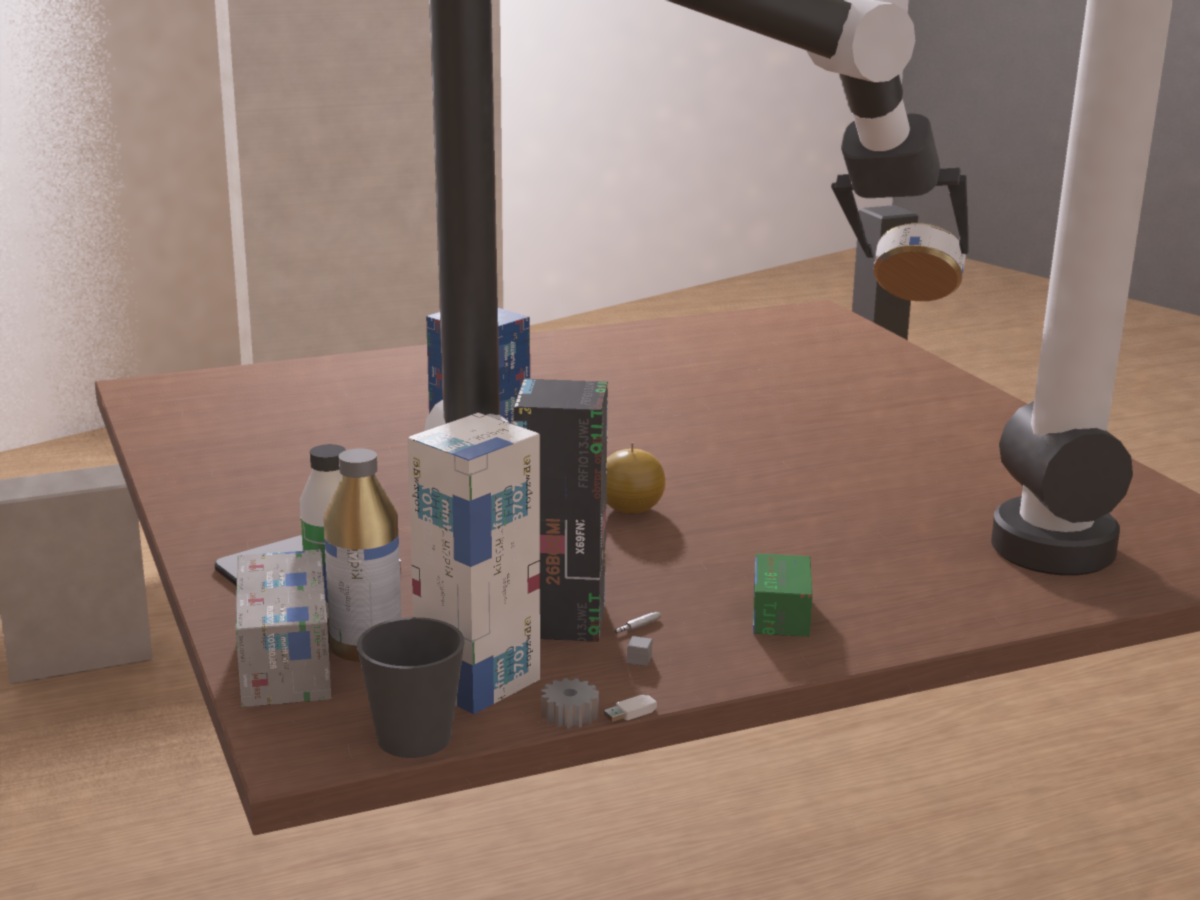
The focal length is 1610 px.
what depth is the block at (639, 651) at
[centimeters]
131 cm
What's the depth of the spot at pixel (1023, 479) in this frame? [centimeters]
149 cm
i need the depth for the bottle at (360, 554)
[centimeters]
128 cm
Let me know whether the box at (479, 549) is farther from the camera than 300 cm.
no
